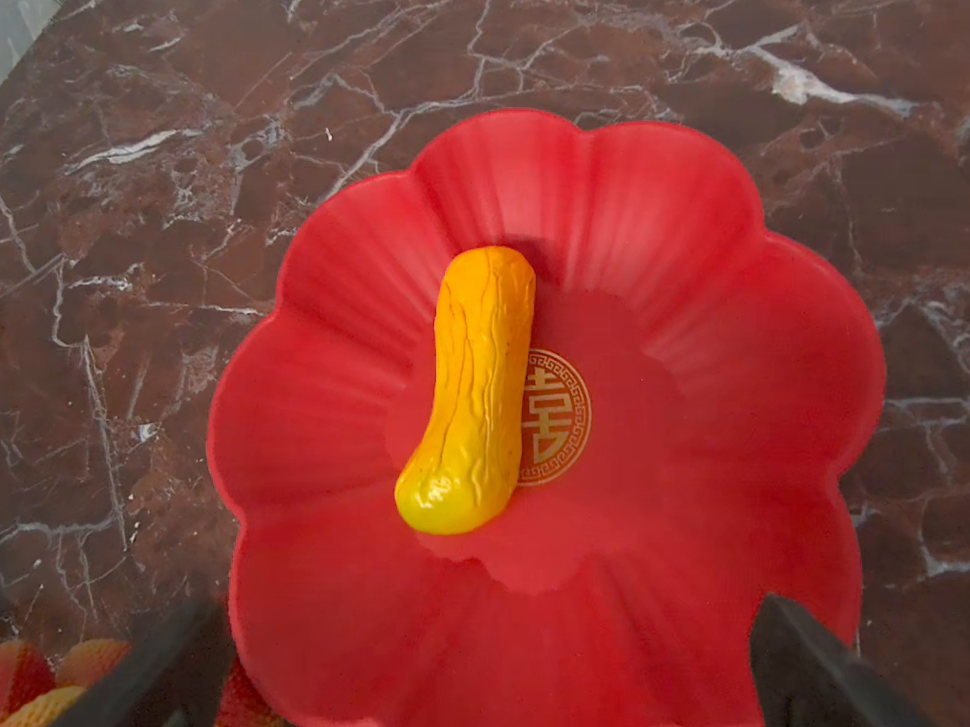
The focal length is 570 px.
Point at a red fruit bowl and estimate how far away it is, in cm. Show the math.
Location: (539, 644)
Endpoints: (209, 427), (836, 487)
Apparent span = sqrt((836 - 209)**2 + (487 - 427)**2) = 630 px
Physical span ~ 23.6 cm
Depth = focal length * physical span / apparent span = 570 * 23.6 / 630 = 21.4 cm
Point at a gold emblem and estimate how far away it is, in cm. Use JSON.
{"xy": [556, 418], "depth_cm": 25.3}
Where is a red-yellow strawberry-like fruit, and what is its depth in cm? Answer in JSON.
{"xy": [5, 676], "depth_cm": 19.9}
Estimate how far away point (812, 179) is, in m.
0.272
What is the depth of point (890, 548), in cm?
20.4
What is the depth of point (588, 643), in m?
0.196
